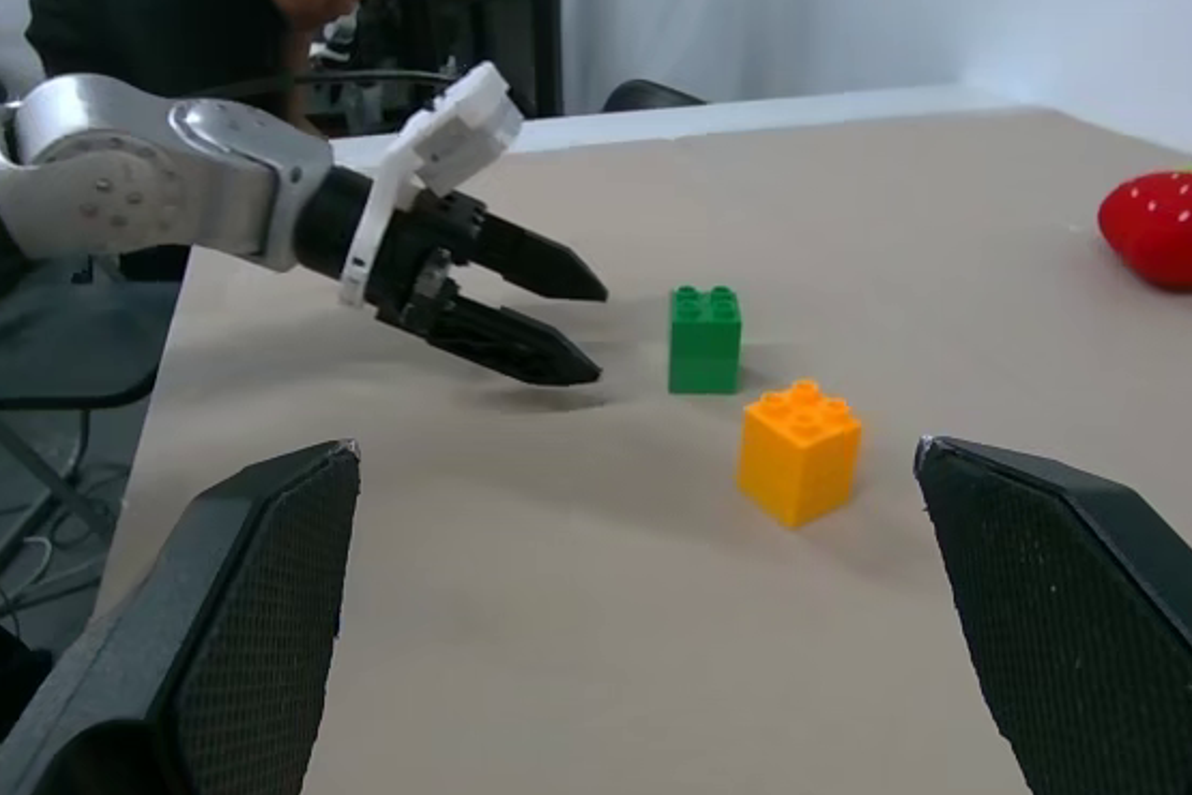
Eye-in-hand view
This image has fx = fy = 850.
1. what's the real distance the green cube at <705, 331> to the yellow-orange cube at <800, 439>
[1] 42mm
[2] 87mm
2
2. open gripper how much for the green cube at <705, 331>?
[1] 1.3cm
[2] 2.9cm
2
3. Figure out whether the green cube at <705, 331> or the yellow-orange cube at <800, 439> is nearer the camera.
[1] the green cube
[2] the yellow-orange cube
2
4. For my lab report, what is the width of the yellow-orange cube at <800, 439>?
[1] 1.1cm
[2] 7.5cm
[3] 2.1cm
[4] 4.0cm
4
